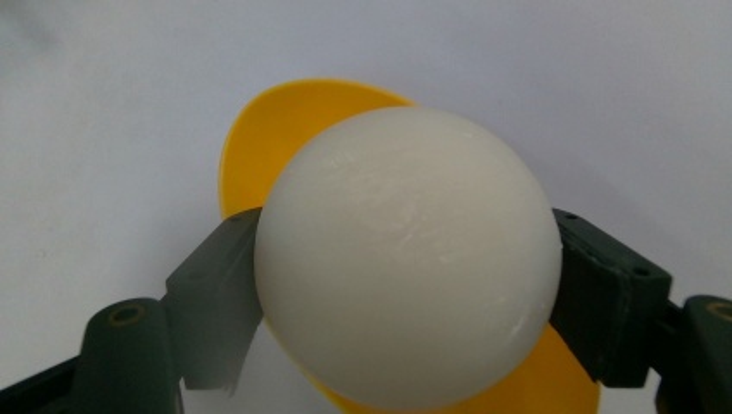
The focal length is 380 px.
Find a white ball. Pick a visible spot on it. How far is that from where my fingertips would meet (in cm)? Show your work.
Where the fingertips would meet: pixel (394, 235), depth: about 11.2 cm
White ball: pixel (408, 254), depth: about 6.8 cm
Ahead = object depth - fingertip depth = 6.8 - 11.2 = -4.4 cm
Right of the fingertips: about -0.1 cm
Down from the fingertips: about 0.0 cm
Straight-line distance = sqrt(ahead^2 + right^2 + down^2) = sqrt((-4.4)^2 + (-0.1)^2 + 0.0^2) = 4.4 cm
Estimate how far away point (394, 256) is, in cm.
6.8
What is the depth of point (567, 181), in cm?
15.3
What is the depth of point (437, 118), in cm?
8.1
